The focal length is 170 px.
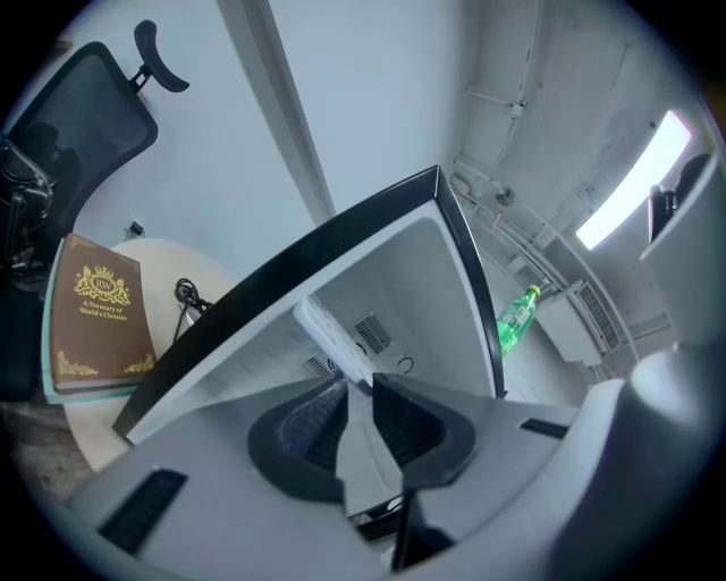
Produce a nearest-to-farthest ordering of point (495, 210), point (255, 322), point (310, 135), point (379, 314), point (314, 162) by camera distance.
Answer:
point (255, 322), point (379, 314), point (310, 135), point (314, 162), point (495, 210)

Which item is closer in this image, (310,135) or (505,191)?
(310,135)

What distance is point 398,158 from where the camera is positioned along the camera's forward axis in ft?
3.45

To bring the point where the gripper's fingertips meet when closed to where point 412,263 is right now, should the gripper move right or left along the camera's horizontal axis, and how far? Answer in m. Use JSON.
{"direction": "right", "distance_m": 0.046}

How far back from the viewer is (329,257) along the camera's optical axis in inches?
3.80

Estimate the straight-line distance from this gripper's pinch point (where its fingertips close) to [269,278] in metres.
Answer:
0.09

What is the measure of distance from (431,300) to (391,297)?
119 mm

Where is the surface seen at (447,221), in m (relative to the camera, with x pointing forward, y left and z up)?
(0.118, -0.065, 0.052)

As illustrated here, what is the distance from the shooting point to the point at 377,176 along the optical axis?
1.08 meters

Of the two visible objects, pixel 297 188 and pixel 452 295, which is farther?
pixel 297 188

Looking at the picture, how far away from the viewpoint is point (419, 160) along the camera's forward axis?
116.9 centimetres

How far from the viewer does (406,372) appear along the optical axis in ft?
1.26

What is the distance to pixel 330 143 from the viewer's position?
2.423 feet

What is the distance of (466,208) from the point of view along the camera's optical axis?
1.70 metres

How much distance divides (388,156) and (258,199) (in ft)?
2.94

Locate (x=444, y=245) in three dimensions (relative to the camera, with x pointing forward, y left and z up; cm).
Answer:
(12.5, -6.5, 3.5)

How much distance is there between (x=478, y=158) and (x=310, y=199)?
1.66 metres

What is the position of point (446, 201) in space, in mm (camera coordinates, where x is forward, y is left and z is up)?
(114, -64, 67)

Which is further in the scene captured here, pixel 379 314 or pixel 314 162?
pixel 314 162

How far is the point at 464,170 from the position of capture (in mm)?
1414

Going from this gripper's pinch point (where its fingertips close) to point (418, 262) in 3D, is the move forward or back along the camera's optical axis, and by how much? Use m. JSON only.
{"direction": "forward", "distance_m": 0.058}

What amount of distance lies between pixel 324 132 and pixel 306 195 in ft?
1.42

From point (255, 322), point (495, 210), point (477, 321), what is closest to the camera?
point (255, 322)

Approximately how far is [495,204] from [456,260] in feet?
6.57

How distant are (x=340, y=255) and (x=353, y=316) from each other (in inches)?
9.29

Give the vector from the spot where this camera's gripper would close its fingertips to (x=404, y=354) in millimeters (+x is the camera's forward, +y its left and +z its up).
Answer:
(263, -90, -96)

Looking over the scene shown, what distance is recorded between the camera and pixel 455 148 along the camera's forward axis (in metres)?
1.25
